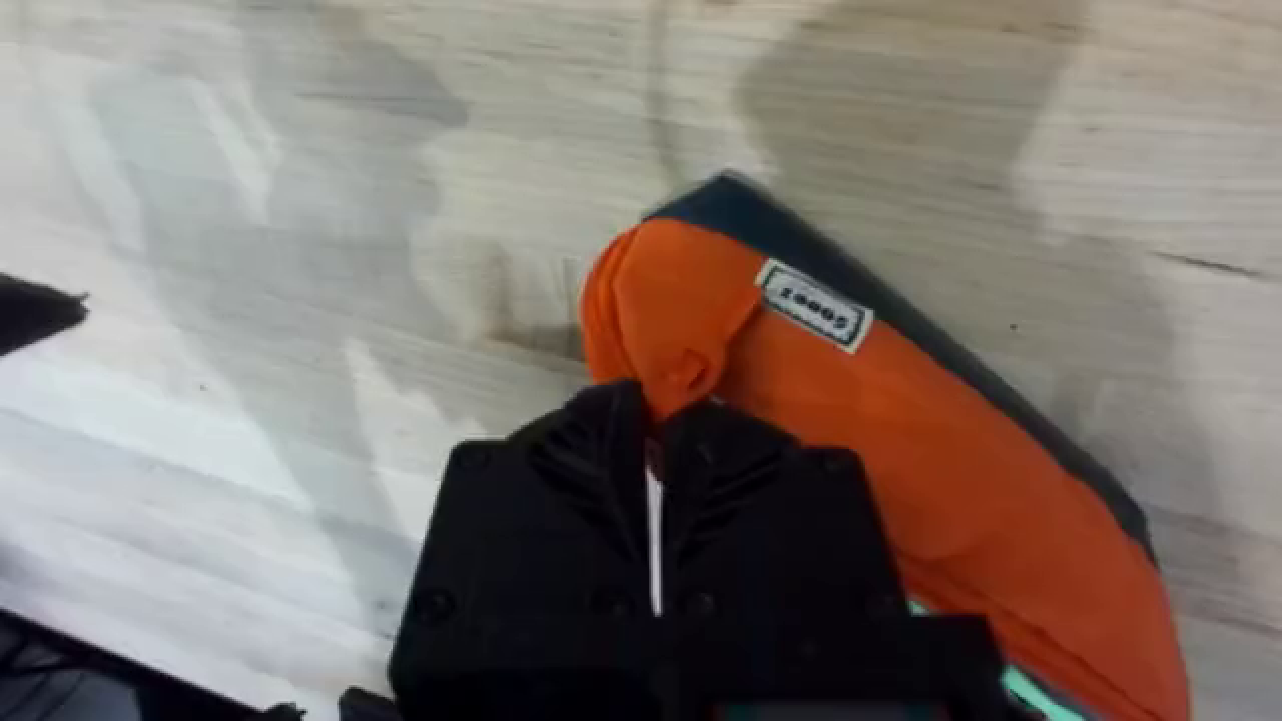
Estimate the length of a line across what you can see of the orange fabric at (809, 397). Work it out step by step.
Physical span ≈ 21.1 cm
Edges: (602, 256), (1176, 648)
Span in pixels = √((1176 - 602)² + (648 - 256)²) = 695 px
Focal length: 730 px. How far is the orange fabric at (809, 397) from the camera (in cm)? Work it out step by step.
Depth = focal length · physical span / span in pixels = 730 · 21.1 / 695 = 22.2 cm
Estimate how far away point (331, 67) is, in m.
0.290
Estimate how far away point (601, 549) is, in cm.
14.1
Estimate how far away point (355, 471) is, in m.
0.393
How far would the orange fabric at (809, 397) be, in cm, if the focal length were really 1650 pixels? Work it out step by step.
Depth = focal length · physical span / span in pixels = 1650 · 21.1 / 695 = 50.1 cm
